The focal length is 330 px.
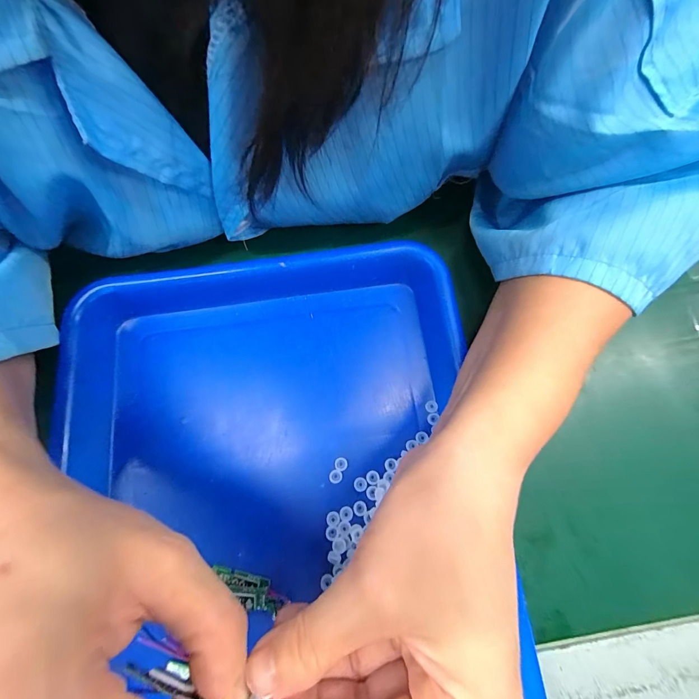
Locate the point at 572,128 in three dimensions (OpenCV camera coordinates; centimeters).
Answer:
(9.8, -9.7, 14.7)

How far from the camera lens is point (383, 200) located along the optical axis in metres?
0.206

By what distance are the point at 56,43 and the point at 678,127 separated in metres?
0.252

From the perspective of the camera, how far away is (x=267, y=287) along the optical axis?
23.9cm

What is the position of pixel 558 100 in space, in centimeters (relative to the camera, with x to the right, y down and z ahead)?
(8.9, -10.7, 14.3)

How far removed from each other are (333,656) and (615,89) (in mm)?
235

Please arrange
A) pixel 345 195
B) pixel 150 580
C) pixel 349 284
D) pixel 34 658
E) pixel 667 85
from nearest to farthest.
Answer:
pixel 34 658
pixel 150 580
pixel 667 85
pixel 345 195
pixel 349 284

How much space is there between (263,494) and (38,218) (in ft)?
0.677

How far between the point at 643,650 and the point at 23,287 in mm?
407

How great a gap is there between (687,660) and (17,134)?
0.426m

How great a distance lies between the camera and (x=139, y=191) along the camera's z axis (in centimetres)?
18.7

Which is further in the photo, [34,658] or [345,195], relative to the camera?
[345,195]

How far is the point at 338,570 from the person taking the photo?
18.9 cm

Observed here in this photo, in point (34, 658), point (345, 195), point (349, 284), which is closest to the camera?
point (34, 658)

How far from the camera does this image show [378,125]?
16.1 cm

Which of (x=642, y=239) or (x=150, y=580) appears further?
(x=642, y=239)

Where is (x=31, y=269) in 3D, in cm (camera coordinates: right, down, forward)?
(-19.3, -4.9, 20.2)

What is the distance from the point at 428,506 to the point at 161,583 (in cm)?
8.8

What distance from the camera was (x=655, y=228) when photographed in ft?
0.487

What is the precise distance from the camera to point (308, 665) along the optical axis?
0.106 m

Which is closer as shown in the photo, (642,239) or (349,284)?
(642,239)

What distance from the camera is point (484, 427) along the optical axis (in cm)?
12.4

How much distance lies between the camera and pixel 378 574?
0.104 meters
